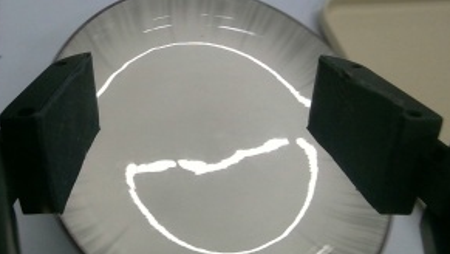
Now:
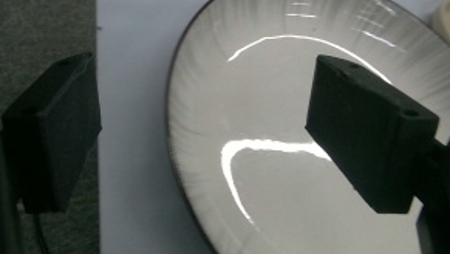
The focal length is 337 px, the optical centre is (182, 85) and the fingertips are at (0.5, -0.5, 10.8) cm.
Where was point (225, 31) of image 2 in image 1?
[110, 47]
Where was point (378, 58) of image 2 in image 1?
[263, 55]
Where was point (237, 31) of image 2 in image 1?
[123, 45]
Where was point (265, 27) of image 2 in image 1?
[152, 38]
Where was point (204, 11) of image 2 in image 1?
[81, 31]
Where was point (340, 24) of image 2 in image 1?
[226, 28]
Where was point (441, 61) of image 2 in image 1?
[313, 52]
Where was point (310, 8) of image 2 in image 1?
[195, 17]
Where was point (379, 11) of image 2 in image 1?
[257, 14]
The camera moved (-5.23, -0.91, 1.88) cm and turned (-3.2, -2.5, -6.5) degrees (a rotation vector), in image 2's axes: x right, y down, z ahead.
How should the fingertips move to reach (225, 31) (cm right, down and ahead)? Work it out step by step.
Same point in image 1: (110, 47)
Lens distortion: small
Without the rotation = (110, 47) rotated by (3.2, 2.5, 6.5) degrees = (130, 21)
Shift in x = 130 − 225 = -95 px
Pixels from centre = 130 − 182 = -52 px
Depth = (focal length × move right − pixels from centre × move ahead) ÷ shift = (337 × (-5.23) − (-52) × 1.88) ÷ (-95) = (-1762.51 − (-97.76)) ÷ (-95) = -1664.75 ÷ (-95) = 17.5 cm
Right of the camera = (x − centre x) × depth ÷ focal length = (225 − 182) × 17.5 ÷ 337 = 2.2 cm
Down from the camera = (y − centre y) × depth ÷ focal length = (31 − 85) × 17.5 ÷ 337 = -2.8 cm
Offset = (right, down, depth) − fingertips = (2.2, -2.8, 17.5) − (0.5, -0.5, 10.8) = (1.7, -2.3, 6.7) cm
Between the fingers? no
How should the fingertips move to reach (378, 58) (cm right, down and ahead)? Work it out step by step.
Same point in image 1: (263, 55)
Lens distortion: small
Without the rotation = (263, 55) rotated by (3.2, 2.5, 6.5) degrees = (283, 46)
Shift in x = 283 − 378 = -95 px
Pixels from centre = 283 − 182 = 101 px
Depth = (focal length × move right − pixels from centre × move ahead) ÷ shift = (337 × (-5.23) − 101 × 1.88) ÷ (-95) = (-1762.51 − 189.88) ÷ (-95) = -1952.39 ÷ (-95) = 20.6 cm
Right of the camera = (x − centre x) × depth ÷ focal length = (378 − 182) × 20.6 ÷ 337 = 12.0 cm
Down from the camera = (y − centre y) × depth ÷ focal length = (58 − 85) × 20.6 ÷ 337 = -1.7 cm
Offset = (right, down, depth) − fingertips = (12.0, -1.7, 20.6) − (0.5, -0.5, 10.8) = (11.5, -1.2, 9.8) cm
Between the fingers? no
